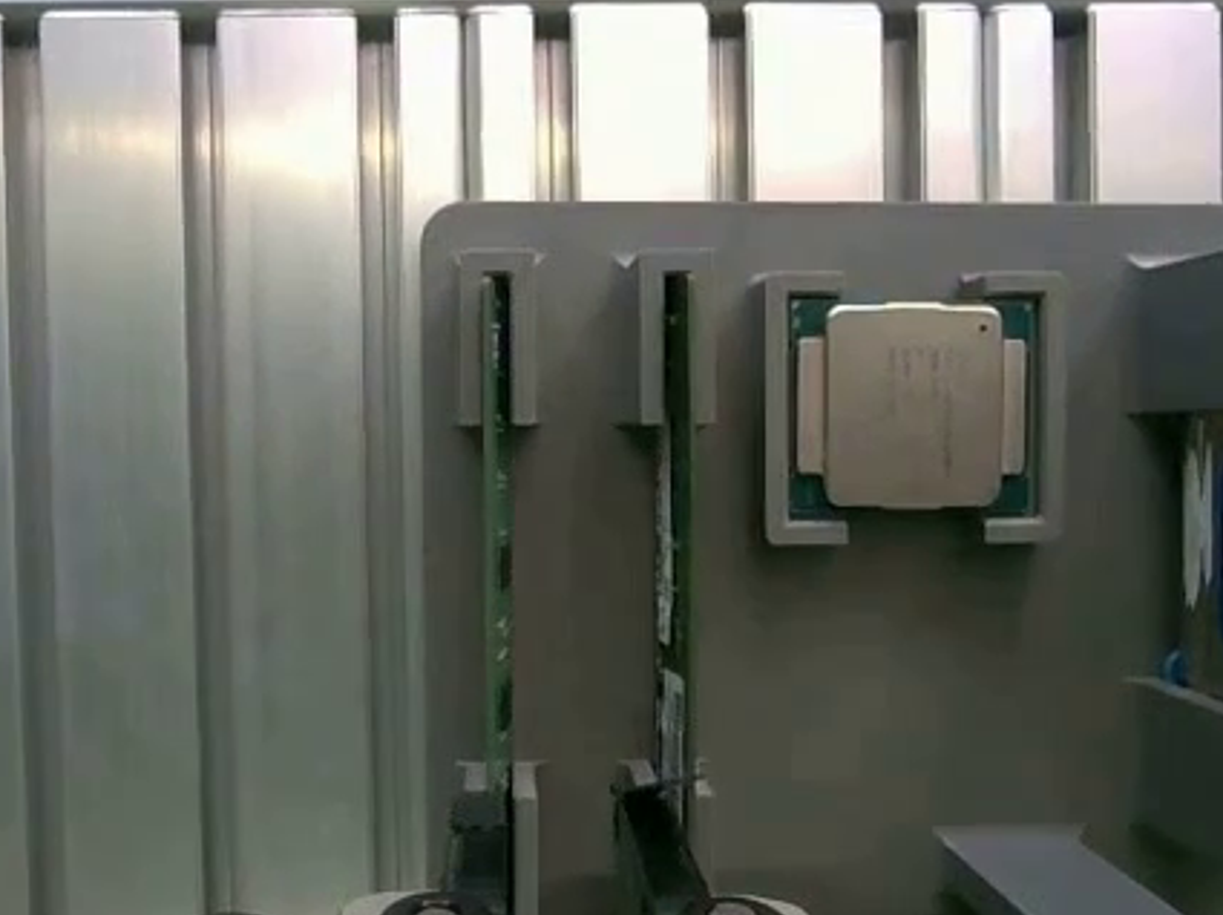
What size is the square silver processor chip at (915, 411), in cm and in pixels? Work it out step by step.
True size ≈ 4.2 cm
Edges: (915, 306), (915, 507)
Size in pixels = 507 - 306 = 201 px
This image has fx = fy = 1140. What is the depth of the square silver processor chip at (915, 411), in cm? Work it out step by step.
Distance = focal length × true size / size in pixels = 1140 × 4.2 / 201 = 23.8 cm
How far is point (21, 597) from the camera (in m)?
0.255
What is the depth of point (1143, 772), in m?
0.253
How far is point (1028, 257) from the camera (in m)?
0.253
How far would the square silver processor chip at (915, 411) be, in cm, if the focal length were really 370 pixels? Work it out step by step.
Distance = focal length × true size / size in pixels = 370 × 4.2 / 201 = 7.7 cm
